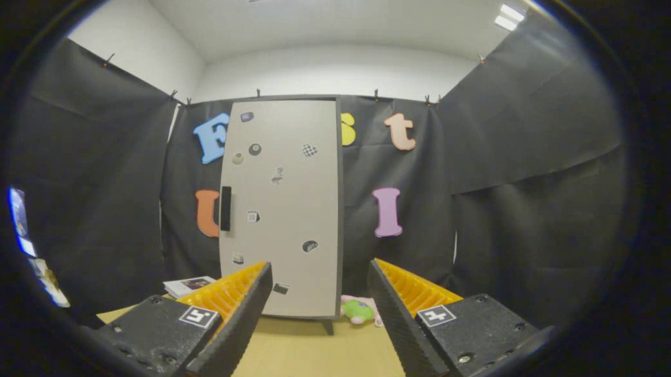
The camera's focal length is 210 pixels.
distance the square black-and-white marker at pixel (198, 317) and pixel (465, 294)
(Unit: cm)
135.4
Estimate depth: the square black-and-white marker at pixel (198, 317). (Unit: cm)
6.0
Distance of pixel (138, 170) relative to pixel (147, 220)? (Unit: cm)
35.0
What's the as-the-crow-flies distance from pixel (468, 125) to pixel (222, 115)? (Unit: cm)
153.9
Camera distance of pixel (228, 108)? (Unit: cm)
120.4
